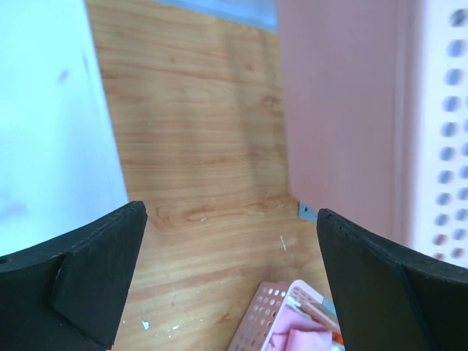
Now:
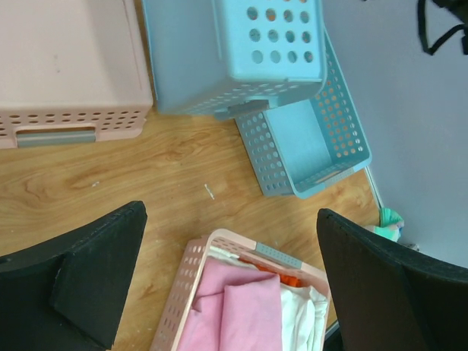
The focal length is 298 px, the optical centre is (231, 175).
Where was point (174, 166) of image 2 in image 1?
[261, 215]
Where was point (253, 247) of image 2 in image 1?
[321, 301]
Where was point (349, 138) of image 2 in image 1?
hidden
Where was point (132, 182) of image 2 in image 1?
[229, 223]
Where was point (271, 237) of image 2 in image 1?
[324, 293]
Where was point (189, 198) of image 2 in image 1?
[267, 245]
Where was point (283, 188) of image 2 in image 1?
hidden
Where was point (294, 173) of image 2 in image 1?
hidden
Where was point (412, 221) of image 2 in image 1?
hidden
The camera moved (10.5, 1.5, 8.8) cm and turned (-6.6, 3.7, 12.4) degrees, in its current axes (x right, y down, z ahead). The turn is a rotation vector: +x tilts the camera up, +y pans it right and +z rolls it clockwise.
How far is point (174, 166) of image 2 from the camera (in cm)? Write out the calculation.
In image 1: (261, 215)
Lens distortion: small
Corrected for the turn = (261, 215) rotated by (6.6, -3.7, -12.4) degrees = (246, 175)
Parallax in x = 246 − 174 = 72 px
Pixels from centre = 246 − 231 = 15 px
Depth = (focal length × move right − pixels from centre × move ahead) / parallax = (298 × 10.5 − 15 × 8.8) / 72 = (3129 − 132) / 72 = 2997 / 72 = 41.6 cm
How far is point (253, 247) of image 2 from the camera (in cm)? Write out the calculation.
In image 1: (321, 301)
Lens distortion: small
Corrected for the turn = (321, 301) rotated by (6.6, -3.7, -12.4) degrees = (317, 242)
Parallax in x = 317 − 253 = 64 px
Pixels from centre = 317 − 231 = 86 px
Depth = (focal length × move right − pixels from centre × move ahead) / parallax = (298 × 10.5 − 86 × 8.8) / 64 = (3129 − 756.8) / 64 = 2372.2 / 64 = 37.1 cm
